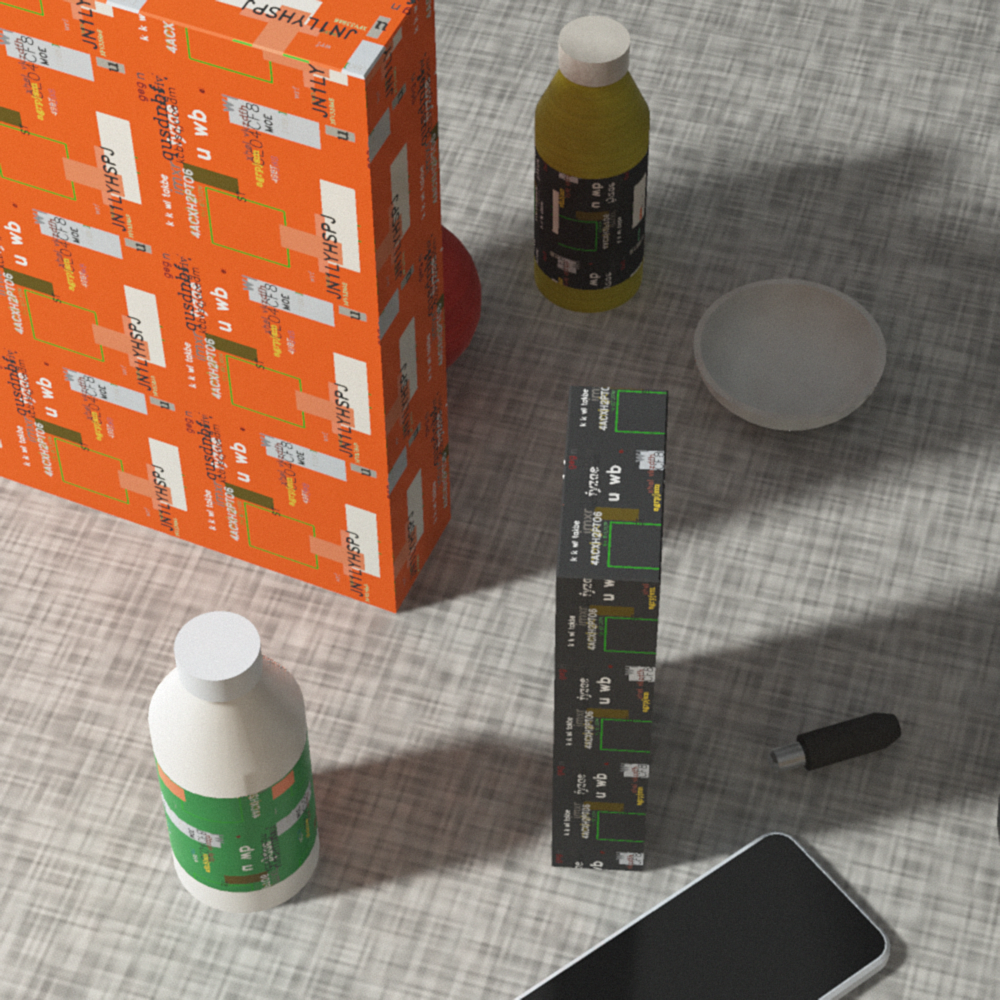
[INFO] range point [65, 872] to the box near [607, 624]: 25.8cm
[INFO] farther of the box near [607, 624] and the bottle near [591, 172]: The bottle
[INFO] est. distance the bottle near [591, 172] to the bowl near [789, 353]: 12.5cm
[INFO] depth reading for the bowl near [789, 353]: 121.2cm
